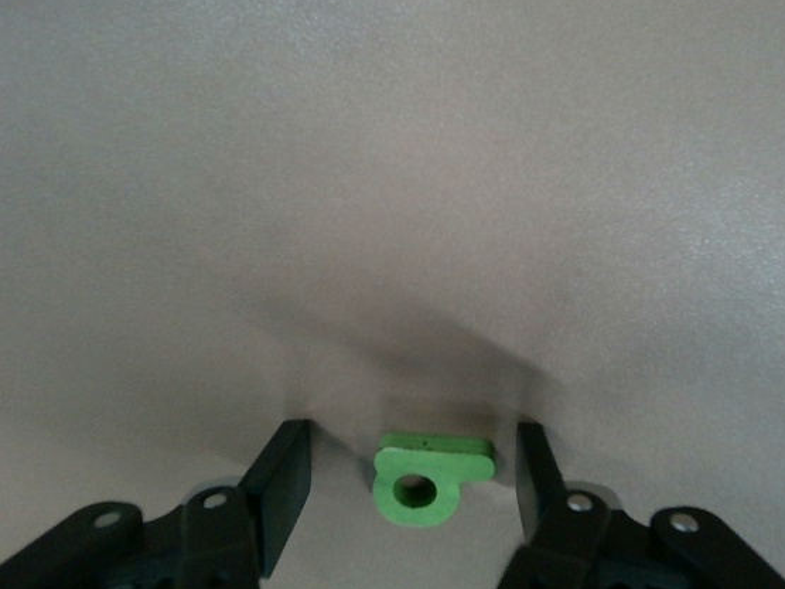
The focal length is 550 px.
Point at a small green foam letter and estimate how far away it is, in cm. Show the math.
Pixel: (430, 476)
Edges: (430, 525), (437, 435)
Span in the image = √((437 - 430)² + (525 - 435)²) = 90 px
Actual span ≈ 2.6 cm
Distance = focal length × actual span / span in the image = 550 × 2.6 / 90 = 15.9 cm
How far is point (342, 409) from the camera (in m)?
0.151
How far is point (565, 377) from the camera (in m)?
0.147
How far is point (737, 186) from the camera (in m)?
0.135
